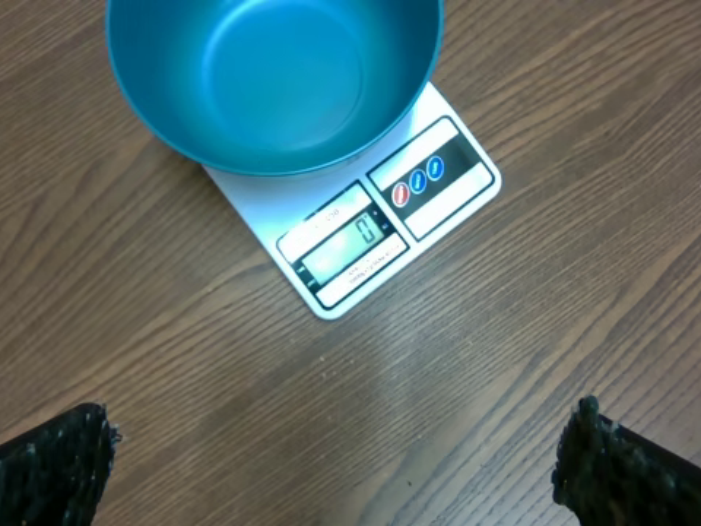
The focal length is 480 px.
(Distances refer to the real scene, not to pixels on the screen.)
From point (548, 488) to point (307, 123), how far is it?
0.912 feet

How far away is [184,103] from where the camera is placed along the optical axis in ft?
0.909

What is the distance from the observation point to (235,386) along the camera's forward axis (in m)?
0.308

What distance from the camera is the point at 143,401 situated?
0.306 m

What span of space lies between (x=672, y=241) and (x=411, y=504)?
24.8 cm

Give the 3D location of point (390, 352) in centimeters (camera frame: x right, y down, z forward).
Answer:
(2.6, 5.9, 31.2)

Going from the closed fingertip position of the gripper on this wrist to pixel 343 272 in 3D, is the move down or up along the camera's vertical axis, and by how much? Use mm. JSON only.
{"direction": "up", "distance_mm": 28}

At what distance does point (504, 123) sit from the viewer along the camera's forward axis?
0.334m

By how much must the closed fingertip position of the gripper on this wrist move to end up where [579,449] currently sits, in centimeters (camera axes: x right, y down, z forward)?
(4.6, 0.2, -0.4)

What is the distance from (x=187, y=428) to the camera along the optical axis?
0.304 metres

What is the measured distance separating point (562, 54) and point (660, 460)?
341 millimetres

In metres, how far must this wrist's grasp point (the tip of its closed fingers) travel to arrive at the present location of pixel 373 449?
0.226

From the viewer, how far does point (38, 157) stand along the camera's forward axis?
0.327 metres

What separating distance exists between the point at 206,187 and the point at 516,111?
0.223 meters

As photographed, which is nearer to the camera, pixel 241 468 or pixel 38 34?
pixel 241 468

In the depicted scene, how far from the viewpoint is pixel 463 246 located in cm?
32.2

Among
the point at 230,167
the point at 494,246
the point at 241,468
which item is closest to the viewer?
the point at 230,167

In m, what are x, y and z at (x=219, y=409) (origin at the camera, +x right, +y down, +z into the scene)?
(-0.085, 0.095, 0.306)

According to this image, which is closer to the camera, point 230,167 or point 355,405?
point 230,167

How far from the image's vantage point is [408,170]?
30.8cm

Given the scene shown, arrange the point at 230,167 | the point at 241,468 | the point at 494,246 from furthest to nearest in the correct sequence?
the point at 494,246, the point at 241,468, the point at 230,167

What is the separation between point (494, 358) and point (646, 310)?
108mm

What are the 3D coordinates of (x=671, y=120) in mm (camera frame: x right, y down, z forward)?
(226, -101, 336)

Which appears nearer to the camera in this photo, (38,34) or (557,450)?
(557,450)

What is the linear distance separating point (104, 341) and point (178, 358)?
0.169ft

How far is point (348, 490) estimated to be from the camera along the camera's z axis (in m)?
0.301

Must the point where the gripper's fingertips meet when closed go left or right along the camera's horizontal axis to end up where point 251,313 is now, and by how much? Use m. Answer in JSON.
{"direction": "left", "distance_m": 0.063}
